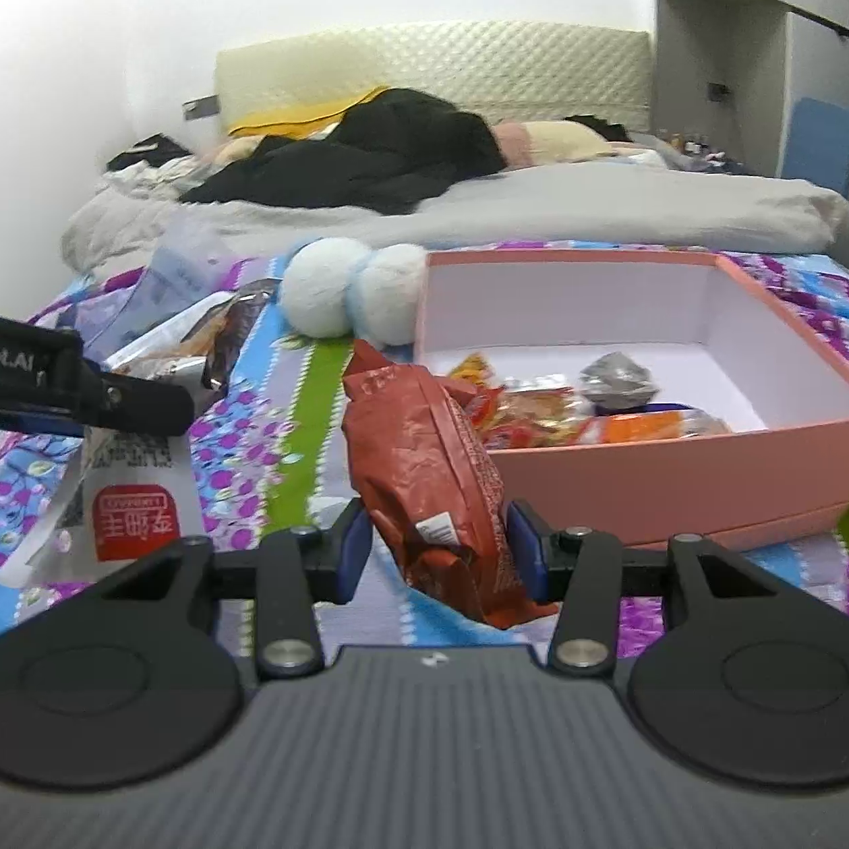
open gripper how much for the white plush toy at pixel column 340, row 287?
A. 12 centimeters
B. 18 centimeters
=> A
From the camera's point of view, is the red snack packet at pixel column 430, row 488 or the white plush toy at pixel column 340, row 287 farther away?
A. the red snack packet
B. the white plush toy
=> B
Calculate the distance from the white plush toy at pixel column 340, row 287 to the pink box at pixel column 723, row 348.
A. 80 centimeters
B. 14 centimeters
C. 24 centimeters
D. 44 centimeters
=> D
Depth to the pink box, please.
A. 50 centimeters
B. 82 centimeters
=> A
